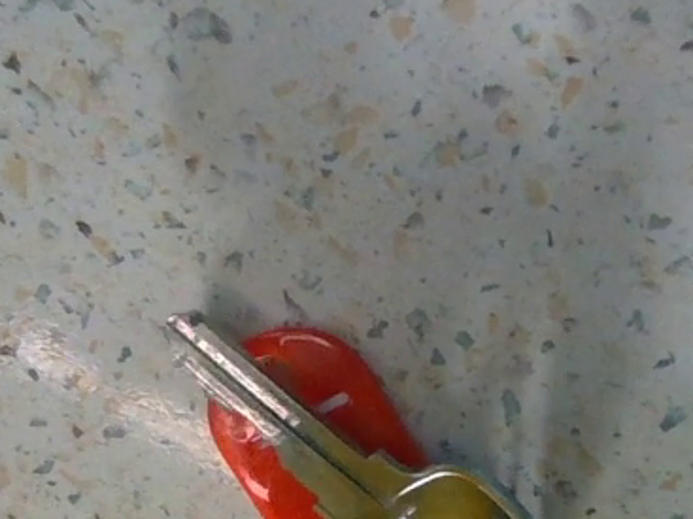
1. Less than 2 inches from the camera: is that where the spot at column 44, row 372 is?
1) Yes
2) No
2
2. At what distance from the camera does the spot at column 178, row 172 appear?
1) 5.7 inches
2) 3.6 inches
2
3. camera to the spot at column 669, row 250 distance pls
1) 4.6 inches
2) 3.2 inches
2
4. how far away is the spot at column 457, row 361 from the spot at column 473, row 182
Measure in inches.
0.8 inches
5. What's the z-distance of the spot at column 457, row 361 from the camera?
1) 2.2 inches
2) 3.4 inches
2
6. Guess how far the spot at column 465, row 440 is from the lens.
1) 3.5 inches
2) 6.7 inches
1
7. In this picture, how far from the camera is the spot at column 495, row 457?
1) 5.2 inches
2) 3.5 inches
2
